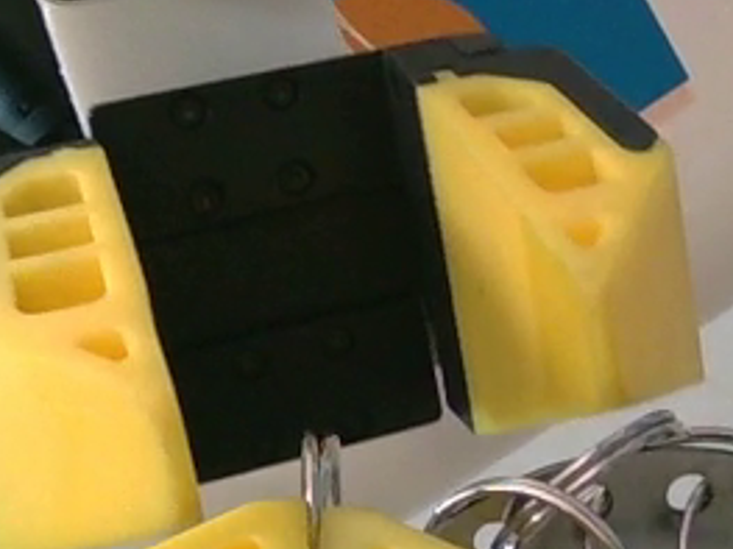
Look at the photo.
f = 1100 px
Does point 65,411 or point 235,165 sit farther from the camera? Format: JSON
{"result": "point 235,165"}
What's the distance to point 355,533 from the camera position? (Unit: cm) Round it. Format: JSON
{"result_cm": 9}
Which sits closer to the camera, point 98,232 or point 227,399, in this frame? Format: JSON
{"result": "point 98,232"}
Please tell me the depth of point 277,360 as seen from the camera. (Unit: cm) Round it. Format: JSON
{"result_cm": 19}
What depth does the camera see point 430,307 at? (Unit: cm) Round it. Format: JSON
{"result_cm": 19}
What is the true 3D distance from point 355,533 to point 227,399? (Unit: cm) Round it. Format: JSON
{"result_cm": 11}
